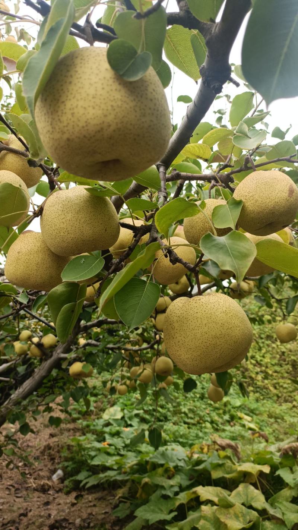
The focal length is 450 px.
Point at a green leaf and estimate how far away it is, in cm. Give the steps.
Position in the image: (129, 273)
Edge pixels: (99, 309), (158, 244)
Size in the image = √((158 − 99)² + (309 − 244)²) = 88 px
Real size ≈ 8.4 cm
Distance = focal length × real size ÷ size in the image = 450 × 8.4 ÷ 88 = 43.0 cm
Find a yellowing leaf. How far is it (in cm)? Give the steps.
Position in the image: (197, 151)
Edge pixels: (181, 150), (212, 151)
Size in the image = √((212 − 181)² + (151 − 150)²) = 31 px
Real size ≈ 4.7 cm
Distance = focal length × real size ÷ size in the image = 450 × 4.7 ÷ 31 = 68.2 cm
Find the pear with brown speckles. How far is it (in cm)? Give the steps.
Position in the image: (101, 118)
Edge pixels: (46, 83), (162, 155)
Size in the image = √((162 − 46)² + (155 − 83)²) = 137 px
Real size ≈ 10.0 cm
Distance = focal length × real size ÷ size in the image = 450 × 10.0 ÷ 137 = 32.8 cm
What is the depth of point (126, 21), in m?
0.33
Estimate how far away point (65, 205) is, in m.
0.53
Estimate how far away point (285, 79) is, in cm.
27.8
